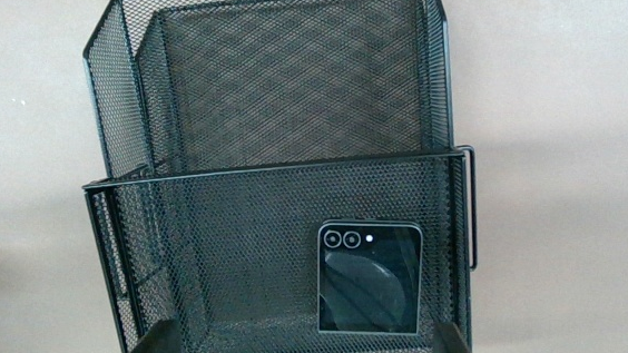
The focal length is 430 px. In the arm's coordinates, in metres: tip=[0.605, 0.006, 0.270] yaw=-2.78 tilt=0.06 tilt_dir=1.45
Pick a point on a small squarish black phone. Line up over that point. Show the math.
Small squarish black phone: at (369, 278)
Where the gripper would land: (326, 232)
Gap right in the image ≈ 0.030 m
Gap up in the image ≈ -0.034 m
Image right, in the arm's axes = (cos(yaw), sin(yaw)) = (cos(-2.78), sin(-2.78)) = (-0.935, -0.354)
Image up, in the arm's axes = (-sin(yaw), cos(yaw)) = (0.354, -0.935)
Move = gap right × image right + gap up × image up = 0.030 × (-0.935, -0.354) + (-0.034) × (0.354, -0.935) = (-0.040, 0.021) m
Target = tip + move = (0.605, 0.006) + (-0.040, 0.021) = (0.565, 0.027) m
Length of the move = √((-0.040)² + 0.021²) = 0.045 m
Lined up before the move (within 0.02 m)? 0.045 ≥ 0.02, so no
